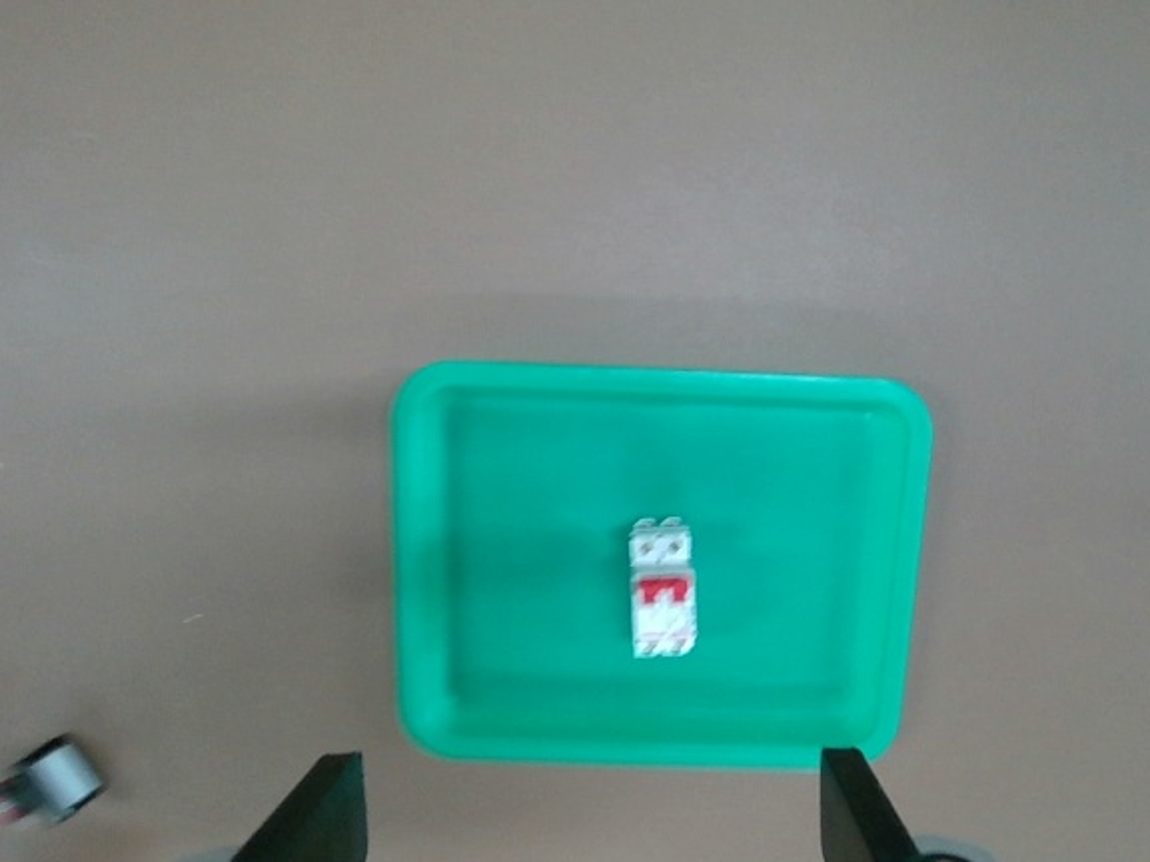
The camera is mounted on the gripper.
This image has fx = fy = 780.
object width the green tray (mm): 335
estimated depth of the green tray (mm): 505
